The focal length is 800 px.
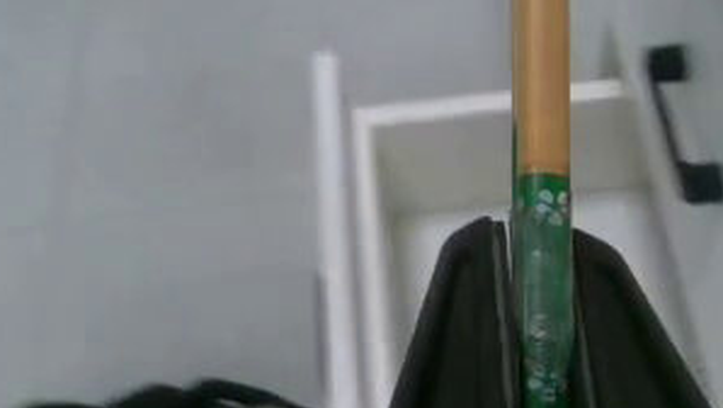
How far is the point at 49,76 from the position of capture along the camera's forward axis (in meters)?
1.467

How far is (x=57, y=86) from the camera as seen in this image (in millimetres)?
1451

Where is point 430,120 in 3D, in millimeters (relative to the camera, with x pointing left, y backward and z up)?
(-56, -636, 66)

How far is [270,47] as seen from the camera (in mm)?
1393

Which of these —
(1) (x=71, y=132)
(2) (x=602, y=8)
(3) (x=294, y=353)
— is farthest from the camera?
(1) (x=71, y=132)

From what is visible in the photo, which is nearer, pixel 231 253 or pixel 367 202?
pixel 367 202

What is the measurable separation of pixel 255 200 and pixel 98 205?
0.257m

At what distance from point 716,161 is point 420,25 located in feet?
3.306

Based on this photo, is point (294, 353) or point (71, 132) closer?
point (294, 353)

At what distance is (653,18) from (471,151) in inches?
9.13

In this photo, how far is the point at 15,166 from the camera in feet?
4.544

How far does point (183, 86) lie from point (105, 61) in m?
0.163

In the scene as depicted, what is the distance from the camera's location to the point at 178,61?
4.661 ft

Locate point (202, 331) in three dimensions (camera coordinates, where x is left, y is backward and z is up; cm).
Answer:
(22.3, -116.1, -18.3)

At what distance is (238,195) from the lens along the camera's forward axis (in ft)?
4.135

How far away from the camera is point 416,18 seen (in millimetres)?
1355

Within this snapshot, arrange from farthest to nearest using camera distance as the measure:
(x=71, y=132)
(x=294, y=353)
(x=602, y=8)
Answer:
(x=71, y=132) → (x=294, y=353) → (x=602, y=8)

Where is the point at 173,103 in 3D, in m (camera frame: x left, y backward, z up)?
(0.303, -1.378, 0.163)

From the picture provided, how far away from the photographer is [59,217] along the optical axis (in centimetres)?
131.4

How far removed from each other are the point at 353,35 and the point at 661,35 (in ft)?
3.109

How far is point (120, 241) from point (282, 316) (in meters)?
0.300

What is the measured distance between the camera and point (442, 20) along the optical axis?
1.342 metres
